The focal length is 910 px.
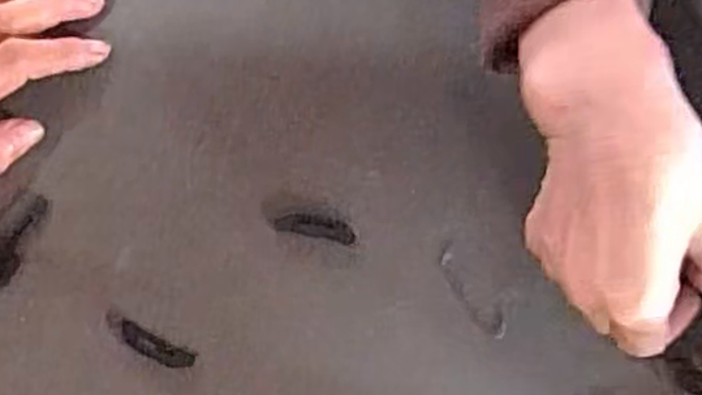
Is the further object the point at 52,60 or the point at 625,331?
the point at 52,60

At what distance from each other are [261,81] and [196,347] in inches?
4.90

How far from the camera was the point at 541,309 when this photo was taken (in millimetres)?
395

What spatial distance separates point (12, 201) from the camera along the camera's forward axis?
0.390 meters

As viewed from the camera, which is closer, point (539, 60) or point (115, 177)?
point (539, 60)

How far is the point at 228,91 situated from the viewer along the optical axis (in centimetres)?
41.5

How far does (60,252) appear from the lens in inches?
15.30

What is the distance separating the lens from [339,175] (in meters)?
0.408

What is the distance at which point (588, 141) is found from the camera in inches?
13.01

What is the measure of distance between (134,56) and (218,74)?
0.129 feet

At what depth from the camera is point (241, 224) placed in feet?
1.311

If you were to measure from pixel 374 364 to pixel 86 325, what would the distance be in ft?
0.408

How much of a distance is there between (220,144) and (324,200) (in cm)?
5.4

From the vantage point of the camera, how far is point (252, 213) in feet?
1.317

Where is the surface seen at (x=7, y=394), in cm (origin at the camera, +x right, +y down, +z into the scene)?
(-14.5, 8.3, 37.4)

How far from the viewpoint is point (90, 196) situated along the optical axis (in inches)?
15.59

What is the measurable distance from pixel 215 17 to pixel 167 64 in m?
0.032

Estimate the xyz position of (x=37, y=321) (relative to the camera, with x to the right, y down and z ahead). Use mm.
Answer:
(-134, 53, 380)

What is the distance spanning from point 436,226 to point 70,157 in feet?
0.542

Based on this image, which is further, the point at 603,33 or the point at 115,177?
the point at 115,177

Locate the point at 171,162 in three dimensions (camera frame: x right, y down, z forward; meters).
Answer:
(-0.081, -0.016, 0.404)
